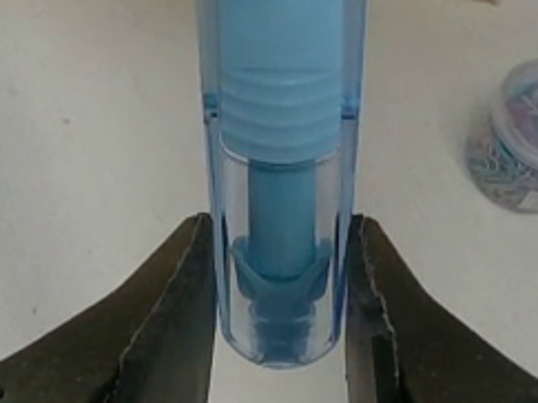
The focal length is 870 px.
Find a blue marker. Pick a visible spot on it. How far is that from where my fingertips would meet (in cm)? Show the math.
Where the fingertips would meet: at (282, 237), depth ≈ 14.9 cm
Blue marker: at (282, 27), depth ≈ 12.9 cm
Ahead = object depth - fingertip depth = 12.9 - 14.9 = -2.0 cm
Right of the fingertips ≈ 0.1 cm
Down from the fingertips ≈ -3.3 cm
Distance = sqrt(ahead^2 + right^2 + down^2) = sqrt((-2.0)^2 + 0.1^2 + (-3.3)^2) = 3.9 cm
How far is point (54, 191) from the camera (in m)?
0.400
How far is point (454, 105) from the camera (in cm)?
46.2
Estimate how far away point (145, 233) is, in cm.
39.7
